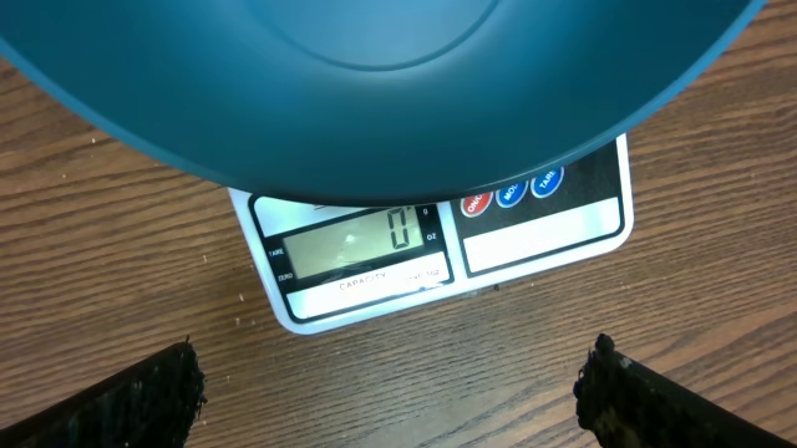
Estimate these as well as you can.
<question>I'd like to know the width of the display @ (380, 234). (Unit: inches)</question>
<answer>0.7 in.</answer>
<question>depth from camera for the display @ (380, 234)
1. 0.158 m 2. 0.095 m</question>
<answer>1.</answer>
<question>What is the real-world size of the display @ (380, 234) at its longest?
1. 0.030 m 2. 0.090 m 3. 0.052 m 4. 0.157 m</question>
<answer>3.</answer>
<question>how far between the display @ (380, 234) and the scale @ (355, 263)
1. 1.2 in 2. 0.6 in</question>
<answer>2.</answer>
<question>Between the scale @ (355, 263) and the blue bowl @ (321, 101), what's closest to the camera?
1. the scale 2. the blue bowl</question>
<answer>2.</answer>
